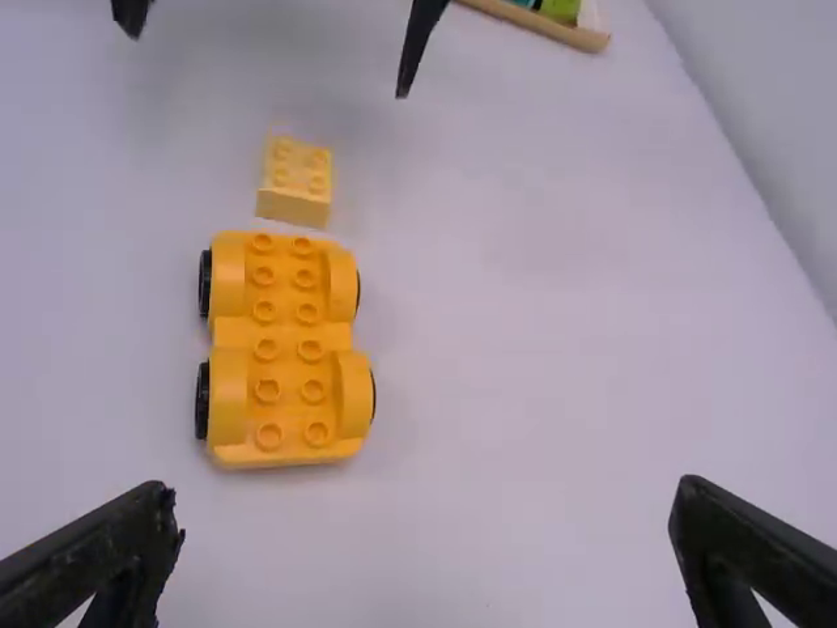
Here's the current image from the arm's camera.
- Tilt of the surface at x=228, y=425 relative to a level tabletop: 43 degrees
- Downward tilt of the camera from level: 52 degrees
